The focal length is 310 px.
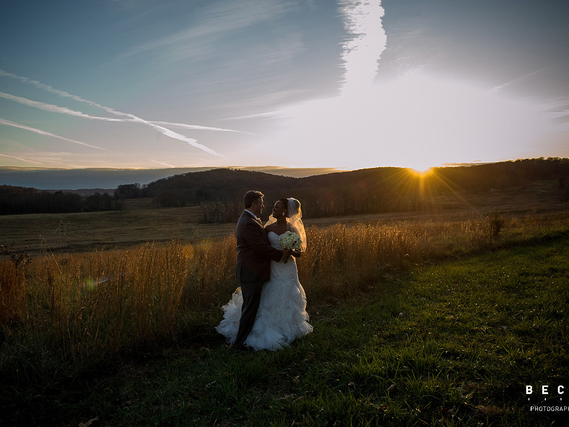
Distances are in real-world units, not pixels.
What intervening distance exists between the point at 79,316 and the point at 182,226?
5883 centimetres

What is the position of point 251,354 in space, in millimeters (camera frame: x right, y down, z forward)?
(-527, 2217, 4881)

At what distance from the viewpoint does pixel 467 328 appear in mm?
5332

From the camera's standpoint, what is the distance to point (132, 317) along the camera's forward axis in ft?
16.7

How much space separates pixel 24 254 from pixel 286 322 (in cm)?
642

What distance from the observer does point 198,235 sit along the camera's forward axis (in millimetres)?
10244

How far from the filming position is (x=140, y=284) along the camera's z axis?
5.24 meters

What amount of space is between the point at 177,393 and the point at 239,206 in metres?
65.3

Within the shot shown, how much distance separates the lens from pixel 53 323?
4.43 meters

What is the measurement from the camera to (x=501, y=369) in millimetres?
3863

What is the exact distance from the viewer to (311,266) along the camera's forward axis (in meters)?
8.47

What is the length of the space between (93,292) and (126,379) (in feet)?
5.07

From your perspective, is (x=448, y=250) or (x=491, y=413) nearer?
(x=491, y=413)

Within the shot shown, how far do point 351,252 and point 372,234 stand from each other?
67.8 inches

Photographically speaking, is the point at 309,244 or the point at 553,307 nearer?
the point at 553,307

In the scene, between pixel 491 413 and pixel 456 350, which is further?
pixel 456 350

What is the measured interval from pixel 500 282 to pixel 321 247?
4668mm

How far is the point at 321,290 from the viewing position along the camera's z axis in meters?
8.09

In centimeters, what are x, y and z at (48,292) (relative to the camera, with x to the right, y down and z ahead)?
(-439, 148, 566)

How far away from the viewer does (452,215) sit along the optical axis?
50.7 metres

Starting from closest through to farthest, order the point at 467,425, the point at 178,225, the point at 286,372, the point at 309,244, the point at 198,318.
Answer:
the point at 467,425
the point at 286,372
the point at 198,318
the point at 309,244
the point at 178,225

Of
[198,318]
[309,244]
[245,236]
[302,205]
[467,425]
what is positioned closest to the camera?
[467,425]

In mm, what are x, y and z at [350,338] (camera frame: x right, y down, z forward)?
(1067, 2042, 5108)
